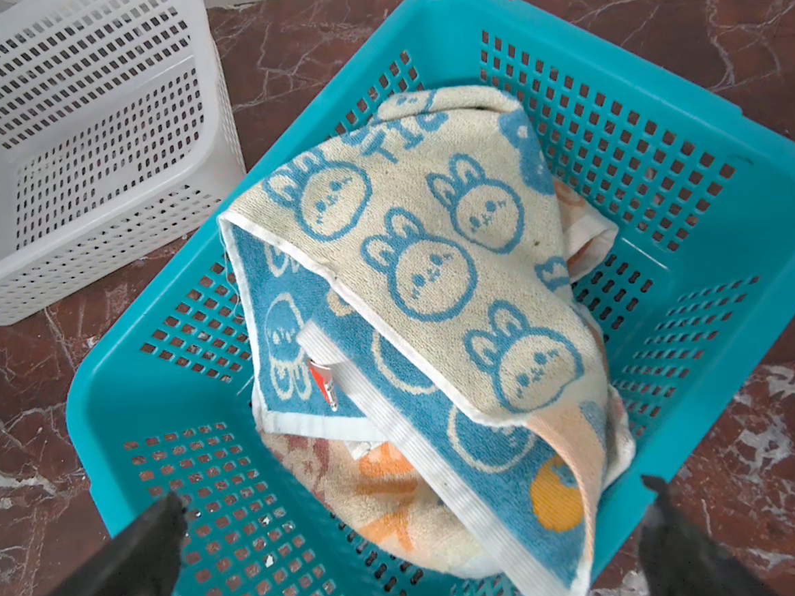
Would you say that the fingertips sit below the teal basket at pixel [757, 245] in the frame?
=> Yes.
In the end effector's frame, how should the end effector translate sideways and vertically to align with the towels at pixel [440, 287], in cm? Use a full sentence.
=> The sideways and vertical offset from the gripper's axis to the towels at pixel [440, 287] is 2.2 cm to the right and 4.1 cm down.
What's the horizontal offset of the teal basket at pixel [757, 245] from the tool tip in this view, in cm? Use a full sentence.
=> The horizontal offset in the image from the tool tip to the teal basket at pixel [757, 245] is 17.9 cm to the right.
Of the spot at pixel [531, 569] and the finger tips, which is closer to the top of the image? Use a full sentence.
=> The finger tips are closer to the top edge than the spot at pixel [531, 569].
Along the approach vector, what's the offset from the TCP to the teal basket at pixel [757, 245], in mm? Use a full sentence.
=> The axial distance from the jaws to the teal basket at pixel [757, 245] is 144 mm.
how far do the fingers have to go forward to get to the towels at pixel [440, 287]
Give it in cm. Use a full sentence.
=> For the fingertips to be even with the towels at pixel [440, 287], the arm must advance 15.9 cm.
